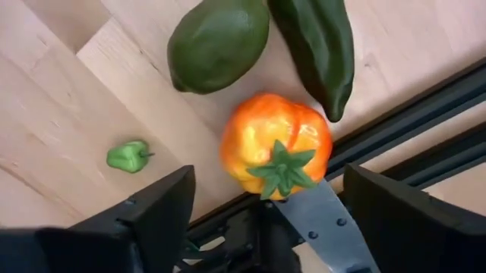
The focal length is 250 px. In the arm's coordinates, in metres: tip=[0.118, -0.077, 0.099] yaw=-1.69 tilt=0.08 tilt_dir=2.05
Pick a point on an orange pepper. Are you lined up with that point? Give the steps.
Orange pepper: pixel (276, 144)
Going straight down, the gripper lands at: (264, 133)
Offset right in the image ≈ 0.008 m
Offset up in the image ≈ -0.007 m
Image right, in the arm's axes = (cos(yaw), sin(yaw)) = (cos(-1.69), sin(-1.69)) = (-0.119, -0.993)
Image up, in the arm's axes = (-sin(yaw), cos(yaw)) = (0.993, -0.119)
Move = offset right × image right + offset up × image up = 0.008 × (-0.119, -0.993) + (-0.007) × (0.993, -0.119) = (-0.008, -0.007) m
New position = tip + move = (0.118, -0.077) + (-0.008, -0.007) = (0.110, -0.084) m
Length of the move = √((-0.008)² + (-0.007)²) = 0.011 m
Lined up (within 0.02 m)? 0.011 < 0.02, so yes
